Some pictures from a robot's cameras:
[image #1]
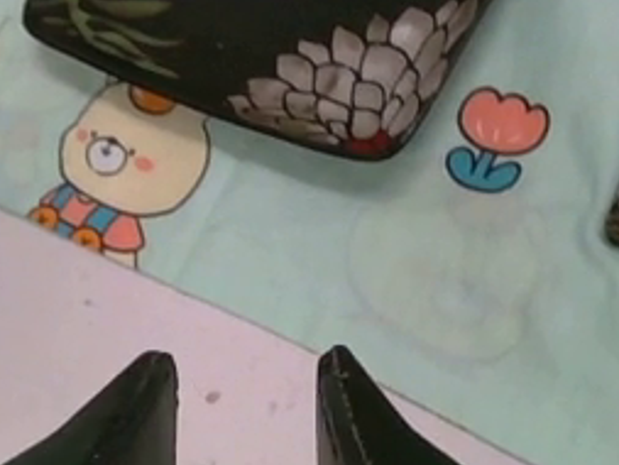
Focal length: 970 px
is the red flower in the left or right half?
right
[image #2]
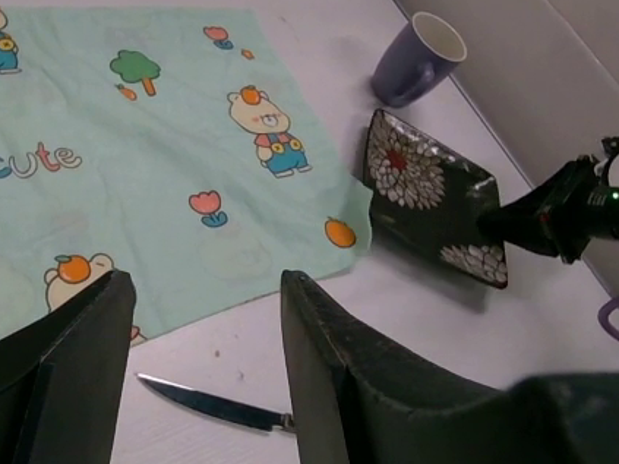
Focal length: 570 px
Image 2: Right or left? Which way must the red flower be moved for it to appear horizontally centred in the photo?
right
